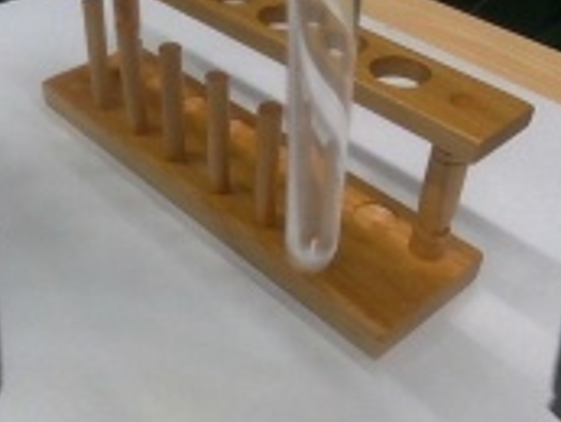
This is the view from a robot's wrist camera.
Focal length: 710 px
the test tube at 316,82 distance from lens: 14.7cm
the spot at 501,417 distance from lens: 25.8cm
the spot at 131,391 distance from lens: 25.3cm
